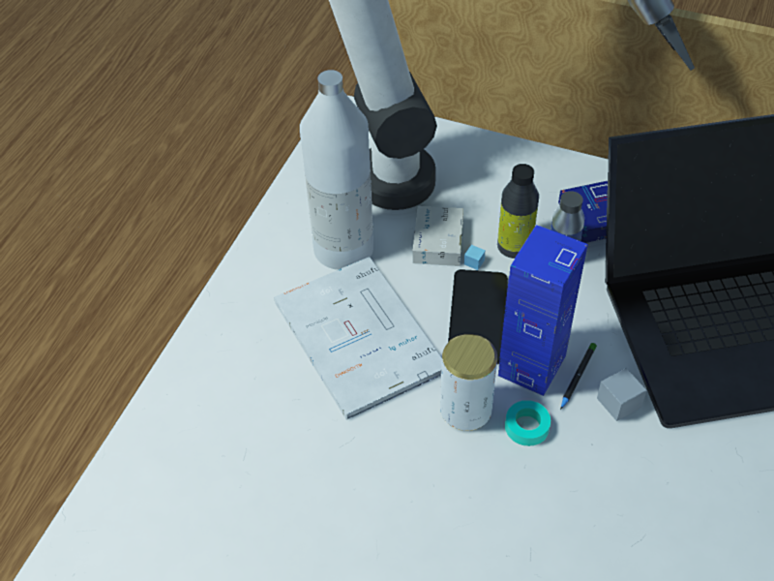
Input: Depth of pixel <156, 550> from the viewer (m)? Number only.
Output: 1.20
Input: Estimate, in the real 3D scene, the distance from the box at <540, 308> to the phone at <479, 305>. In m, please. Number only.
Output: 0.22
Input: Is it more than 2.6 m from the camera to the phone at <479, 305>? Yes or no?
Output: no
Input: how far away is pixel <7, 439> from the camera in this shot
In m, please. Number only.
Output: 2.39
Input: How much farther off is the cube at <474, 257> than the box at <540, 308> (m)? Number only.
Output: 0.25
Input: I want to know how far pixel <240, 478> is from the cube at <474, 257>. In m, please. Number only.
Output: 0.45
